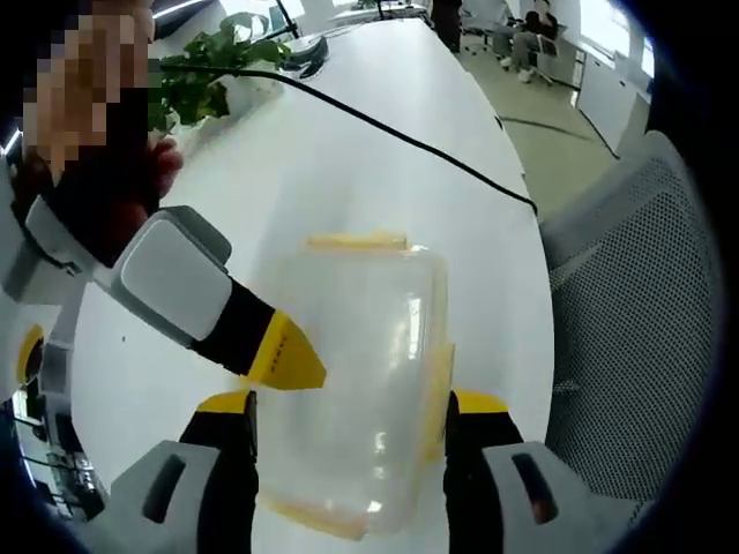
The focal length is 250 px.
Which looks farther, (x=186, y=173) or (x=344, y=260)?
(x=186, y=173)

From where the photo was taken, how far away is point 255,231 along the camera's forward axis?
0.911ft

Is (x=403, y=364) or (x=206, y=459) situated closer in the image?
(x=206, y=459)

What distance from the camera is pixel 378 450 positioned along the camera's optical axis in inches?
6.23

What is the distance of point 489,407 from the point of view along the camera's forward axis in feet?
0.26

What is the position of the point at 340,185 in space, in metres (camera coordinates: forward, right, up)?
(0.272, -0.029, 0.110)

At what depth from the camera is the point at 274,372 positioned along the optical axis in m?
0.08

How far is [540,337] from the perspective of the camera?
0.16m

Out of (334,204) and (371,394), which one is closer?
(371,394)

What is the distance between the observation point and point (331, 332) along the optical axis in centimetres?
20.6

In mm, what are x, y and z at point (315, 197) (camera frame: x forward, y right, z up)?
(273, -57, 96)

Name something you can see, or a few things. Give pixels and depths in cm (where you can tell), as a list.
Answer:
- black cable (377, 124)
- white table (348, 174): 27.6 cm
- clear plastic container (361, 345)
- grey mesh chair (635, 323)
- potted plant (214, 81)

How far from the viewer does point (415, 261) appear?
0.21 meters

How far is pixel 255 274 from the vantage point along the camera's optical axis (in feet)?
0.82

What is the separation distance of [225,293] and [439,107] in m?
0.39

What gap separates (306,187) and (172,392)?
326 mm

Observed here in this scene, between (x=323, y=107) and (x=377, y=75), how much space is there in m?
0.16

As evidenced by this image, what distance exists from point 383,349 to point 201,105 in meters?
0.62
